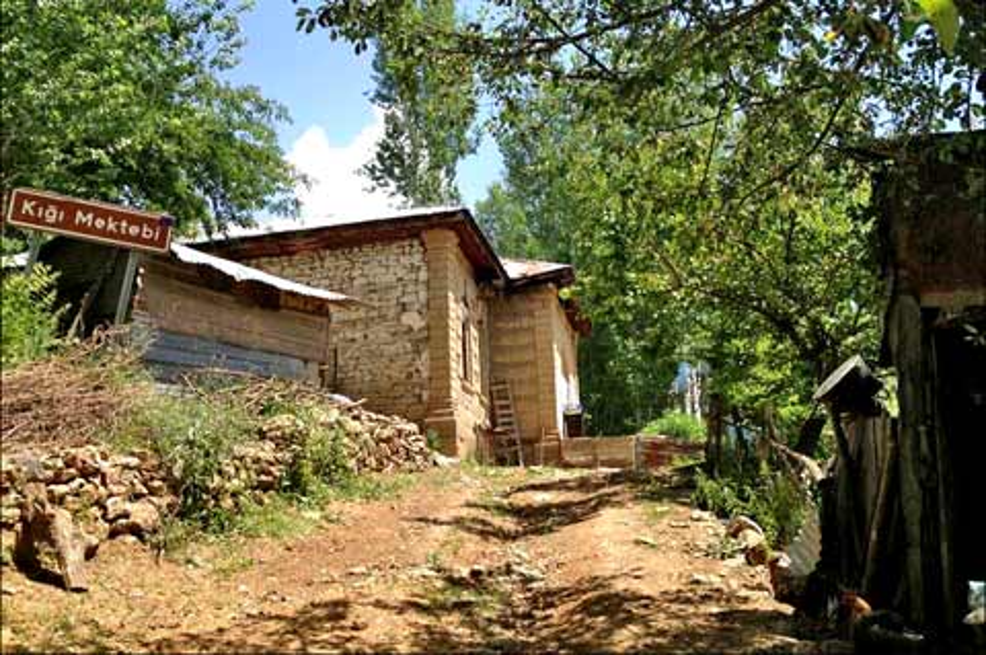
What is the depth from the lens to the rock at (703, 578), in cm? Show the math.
Opposite edges: (689, 578), (722, 581)
Physical size across the view ≈ 29.3 cm
Size in pixels = √((722 - 689)² + (581 - 578)²) = 33 px
Focal length ≈ 850 px
Distance = focal length · physical size / size in pixels = 850 · 29.3 / 33 = 754.7 cm
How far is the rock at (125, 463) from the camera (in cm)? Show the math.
Opposite edges: (111, 458), (139, 464)
Physical size across the view ≈ 25.3 cm
Size in pixels = √((139 - 111)² + (464 - 458)²) = 29 px
Distance = focal length · physical size / size in pixels = 850 · 25.3 / 29 = 741.6 cm
